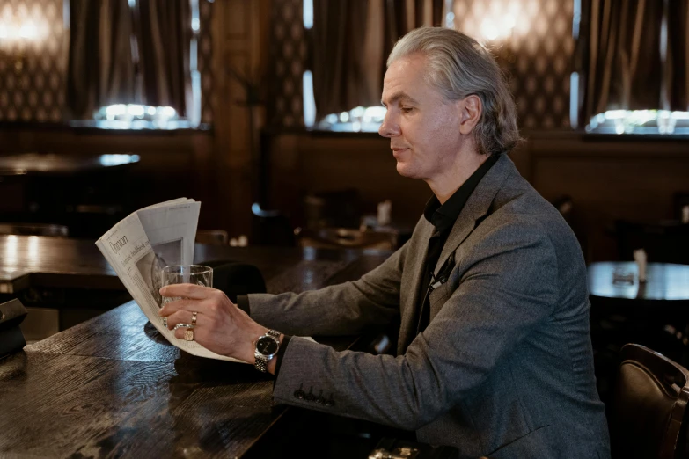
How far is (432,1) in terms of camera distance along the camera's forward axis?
662 cm

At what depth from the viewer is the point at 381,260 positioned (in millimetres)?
2889

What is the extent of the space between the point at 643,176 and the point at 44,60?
18.4ft

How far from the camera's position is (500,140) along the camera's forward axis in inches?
68.7

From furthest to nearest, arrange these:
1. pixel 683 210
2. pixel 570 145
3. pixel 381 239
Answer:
pixel 570 145 > pixel 683 210 > pixel 381 239

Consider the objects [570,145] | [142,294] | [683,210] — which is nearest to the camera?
[142,294]

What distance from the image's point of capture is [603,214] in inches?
259

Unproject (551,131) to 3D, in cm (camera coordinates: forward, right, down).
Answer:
(657, 171, -81)

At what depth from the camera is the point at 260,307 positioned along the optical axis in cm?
195

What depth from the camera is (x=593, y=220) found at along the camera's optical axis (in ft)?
21.7

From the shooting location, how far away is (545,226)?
61.4 inches

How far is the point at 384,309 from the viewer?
6.70ft

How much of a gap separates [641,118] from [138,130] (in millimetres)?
4512

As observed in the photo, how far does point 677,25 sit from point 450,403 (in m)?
5.63

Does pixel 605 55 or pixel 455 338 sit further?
pixel 605 55

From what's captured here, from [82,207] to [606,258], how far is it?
4177mm

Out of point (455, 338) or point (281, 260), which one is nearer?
point (455, 338)

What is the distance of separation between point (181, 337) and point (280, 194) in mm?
5800

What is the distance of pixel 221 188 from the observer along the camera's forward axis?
736cm

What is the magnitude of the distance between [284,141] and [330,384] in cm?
585

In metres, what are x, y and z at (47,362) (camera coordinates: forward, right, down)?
(1.68, -0.63, 0.28)

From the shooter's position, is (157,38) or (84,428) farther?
(157,38)

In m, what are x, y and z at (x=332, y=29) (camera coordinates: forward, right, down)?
(6.92, -0.11, -1.74)
